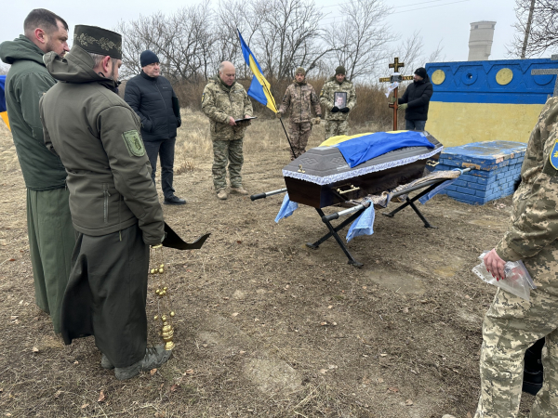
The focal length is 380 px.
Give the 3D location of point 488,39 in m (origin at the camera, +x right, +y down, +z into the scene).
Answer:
(27.33, -22.11, 50.06)

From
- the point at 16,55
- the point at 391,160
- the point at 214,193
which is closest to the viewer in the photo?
the point at 16,55

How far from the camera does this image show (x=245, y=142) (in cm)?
1080

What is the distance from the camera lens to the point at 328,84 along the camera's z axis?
7.84 meters

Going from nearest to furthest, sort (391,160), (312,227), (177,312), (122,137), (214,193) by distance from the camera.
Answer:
(122,137), (177,312), (391,160), (312,227), (214,193)

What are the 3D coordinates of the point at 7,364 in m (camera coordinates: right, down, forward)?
(-1.69, 0.97, 2.40)

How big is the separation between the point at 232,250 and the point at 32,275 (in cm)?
185

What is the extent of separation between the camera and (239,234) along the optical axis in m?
4.46

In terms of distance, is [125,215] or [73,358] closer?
[125,215]

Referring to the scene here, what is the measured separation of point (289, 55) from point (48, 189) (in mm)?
19003

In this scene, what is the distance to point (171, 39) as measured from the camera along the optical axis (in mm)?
25422

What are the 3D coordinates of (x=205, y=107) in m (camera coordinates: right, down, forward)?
(-1.02, -1.43, 5.38)

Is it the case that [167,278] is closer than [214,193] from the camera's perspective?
Yes

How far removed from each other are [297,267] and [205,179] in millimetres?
3827

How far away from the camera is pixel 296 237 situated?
14.4 ft

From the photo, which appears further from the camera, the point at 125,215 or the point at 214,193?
the point at 214,193

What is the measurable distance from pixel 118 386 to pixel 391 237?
3.15 metres

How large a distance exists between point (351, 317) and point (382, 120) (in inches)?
523

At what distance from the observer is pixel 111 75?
1955 mm

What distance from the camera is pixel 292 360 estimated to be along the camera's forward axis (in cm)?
243

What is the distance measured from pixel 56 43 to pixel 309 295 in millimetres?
2539

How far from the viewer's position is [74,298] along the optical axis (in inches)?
80.6

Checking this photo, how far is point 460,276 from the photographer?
347 centimetres
